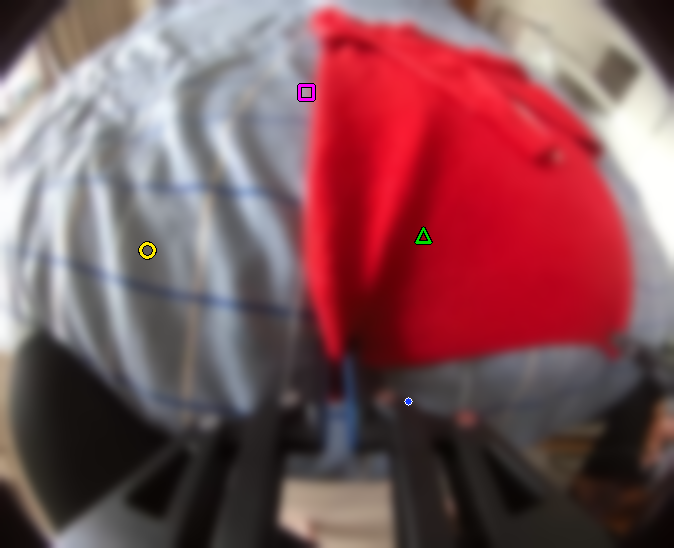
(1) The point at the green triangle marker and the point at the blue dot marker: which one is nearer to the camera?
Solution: point at the blue dot marker
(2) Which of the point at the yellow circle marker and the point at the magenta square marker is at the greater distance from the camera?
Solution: point at the magenta square marker
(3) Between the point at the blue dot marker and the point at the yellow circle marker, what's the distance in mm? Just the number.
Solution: 124
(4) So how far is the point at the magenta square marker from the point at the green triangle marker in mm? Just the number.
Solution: 119
